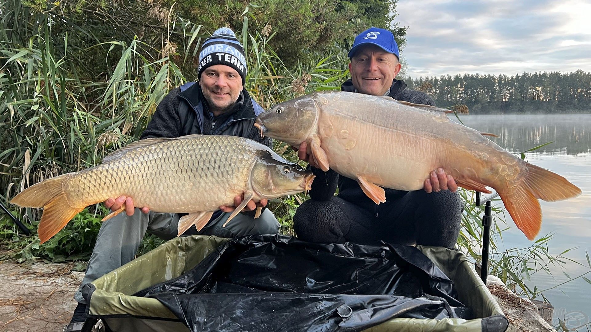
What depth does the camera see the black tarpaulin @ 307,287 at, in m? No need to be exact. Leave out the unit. 1.91
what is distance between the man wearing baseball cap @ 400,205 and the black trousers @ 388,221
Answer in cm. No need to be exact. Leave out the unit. 9
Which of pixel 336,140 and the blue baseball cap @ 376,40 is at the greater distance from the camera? blue baseball cap @ 376,40
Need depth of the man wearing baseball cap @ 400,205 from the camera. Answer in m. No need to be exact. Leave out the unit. 2.13
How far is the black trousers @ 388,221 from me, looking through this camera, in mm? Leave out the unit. 2164
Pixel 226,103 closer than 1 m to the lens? No.
